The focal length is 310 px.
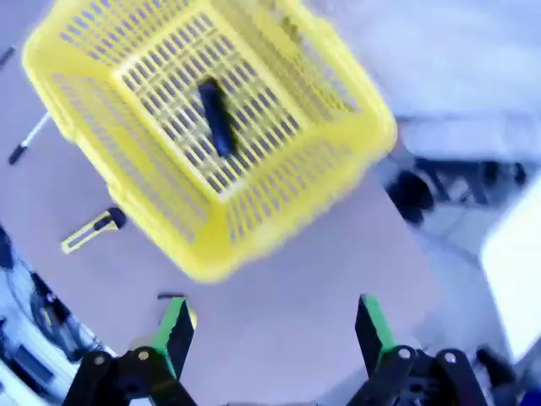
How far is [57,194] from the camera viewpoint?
440 millimetres

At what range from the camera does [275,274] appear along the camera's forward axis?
0.508 m

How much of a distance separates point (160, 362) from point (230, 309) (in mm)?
436

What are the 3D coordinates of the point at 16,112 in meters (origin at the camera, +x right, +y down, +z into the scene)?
(-0.461, -0.176, 0.396)

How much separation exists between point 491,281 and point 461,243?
1.207m

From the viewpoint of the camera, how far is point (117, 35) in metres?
0.329

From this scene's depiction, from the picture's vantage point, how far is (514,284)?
1.993 feet

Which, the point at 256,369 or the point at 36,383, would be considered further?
the point at 36,383

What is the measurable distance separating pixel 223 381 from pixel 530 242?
0.811 metres

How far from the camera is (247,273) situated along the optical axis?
503mm

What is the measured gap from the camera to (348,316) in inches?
21.45

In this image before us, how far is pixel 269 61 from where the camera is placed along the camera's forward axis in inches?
15.48

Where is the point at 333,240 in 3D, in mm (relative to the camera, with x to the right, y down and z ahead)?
(104, 51, 504)

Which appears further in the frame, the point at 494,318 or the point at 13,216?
the point at 494,318

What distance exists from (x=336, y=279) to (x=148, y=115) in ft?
1.351

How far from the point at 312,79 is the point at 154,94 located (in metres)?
0.239

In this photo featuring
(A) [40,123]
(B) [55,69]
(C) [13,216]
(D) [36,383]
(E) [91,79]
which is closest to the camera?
(B) [55,69]

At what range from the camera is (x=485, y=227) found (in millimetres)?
1616

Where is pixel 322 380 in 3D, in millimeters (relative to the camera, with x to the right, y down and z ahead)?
(110, 361, 578)

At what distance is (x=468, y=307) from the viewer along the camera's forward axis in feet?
5.729

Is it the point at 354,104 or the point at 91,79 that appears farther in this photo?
the point at 91,79

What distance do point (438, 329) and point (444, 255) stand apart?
0.562 meters

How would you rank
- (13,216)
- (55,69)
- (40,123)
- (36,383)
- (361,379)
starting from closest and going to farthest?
(55,69) → (40,123) → (13,216) → (36,383) → (361,379)
